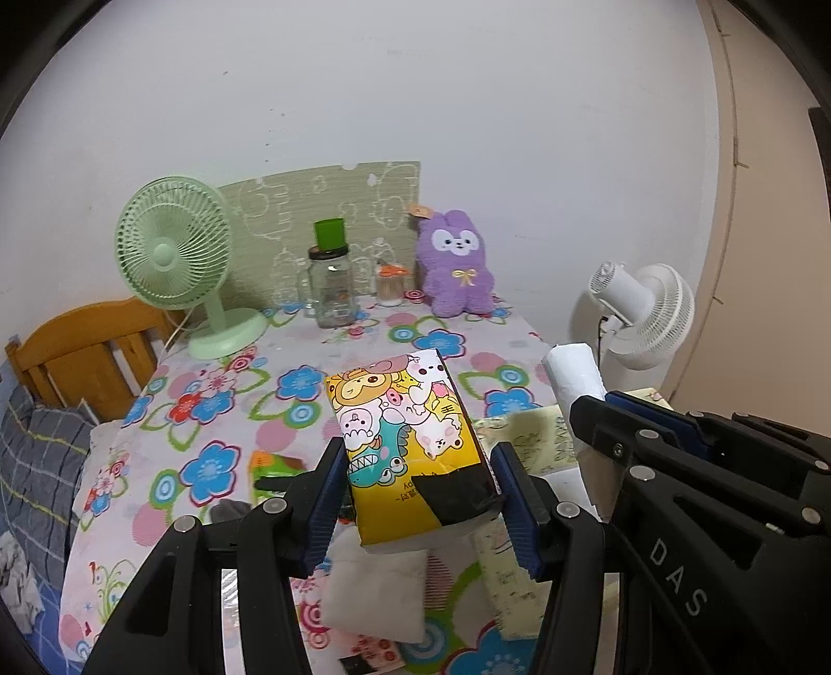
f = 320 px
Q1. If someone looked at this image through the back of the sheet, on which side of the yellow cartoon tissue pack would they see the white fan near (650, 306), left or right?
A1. Left.

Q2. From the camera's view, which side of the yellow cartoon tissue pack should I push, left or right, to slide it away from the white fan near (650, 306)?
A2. Right.

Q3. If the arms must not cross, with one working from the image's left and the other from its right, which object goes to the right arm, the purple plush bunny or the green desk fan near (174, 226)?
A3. The purple plush bunny.

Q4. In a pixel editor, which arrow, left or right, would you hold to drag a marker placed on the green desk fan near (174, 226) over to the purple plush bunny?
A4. Right.

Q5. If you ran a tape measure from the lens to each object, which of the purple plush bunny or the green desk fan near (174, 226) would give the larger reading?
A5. The purple plush bunny.

